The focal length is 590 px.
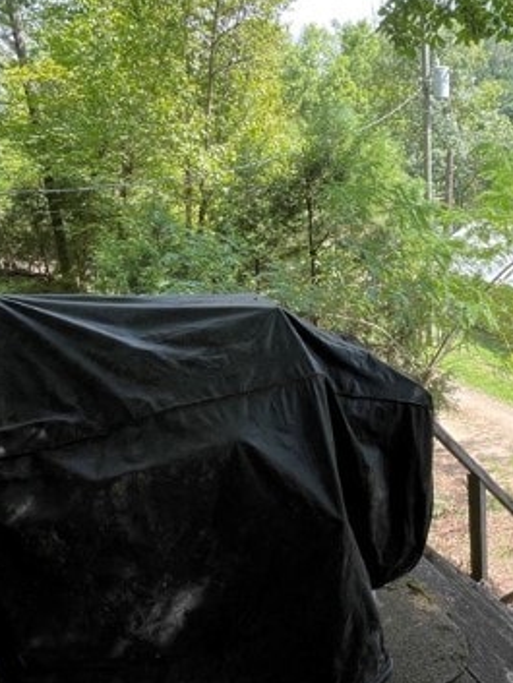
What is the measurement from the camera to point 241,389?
5.65 feet

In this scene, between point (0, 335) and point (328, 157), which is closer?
point (0, 335)

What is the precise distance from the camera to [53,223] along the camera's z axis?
9.81m

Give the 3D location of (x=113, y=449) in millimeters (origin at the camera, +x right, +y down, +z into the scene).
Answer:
(-349, 286, 1592)

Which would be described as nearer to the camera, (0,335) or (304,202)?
(0,335)

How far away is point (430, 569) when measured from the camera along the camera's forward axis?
8.36ft

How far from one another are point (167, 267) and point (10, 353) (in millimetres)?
5334

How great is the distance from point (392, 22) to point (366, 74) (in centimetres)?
1098

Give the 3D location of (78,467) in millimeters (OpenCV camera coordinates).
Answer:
(-423, 321, 1554)

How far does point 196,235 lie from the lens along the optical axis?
7.32 meters

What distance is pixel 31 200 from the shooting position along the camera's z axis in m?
9.99

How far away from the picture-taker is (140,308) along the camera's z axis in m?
1.91

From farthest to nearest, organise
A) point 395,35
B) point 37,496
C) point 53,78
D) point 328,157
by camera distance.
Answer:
1. point 53,78
2. point 328,157
3. point 395,35
4. point 37,496

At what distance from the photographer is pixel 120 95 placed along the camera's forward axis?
8.76 m

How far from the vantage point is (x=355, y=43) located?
13.7 m

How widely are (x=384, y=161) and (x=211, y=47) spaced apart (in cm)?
336

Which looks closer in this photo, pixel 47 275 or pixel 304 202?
pixel 304 202

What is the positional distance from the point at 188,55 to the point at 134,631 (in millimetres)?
8661

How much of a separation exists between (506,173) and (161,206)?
4373mm

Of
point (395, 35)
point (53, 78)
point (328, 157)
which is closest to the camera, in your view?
point (395, 35)

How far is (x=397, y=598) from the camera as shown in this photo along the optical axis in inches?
94.5

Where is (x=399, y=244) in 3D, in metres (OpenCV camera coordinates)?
(1.80, -1.17, 7.13)

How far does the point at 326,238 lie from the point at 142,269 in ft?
7.22
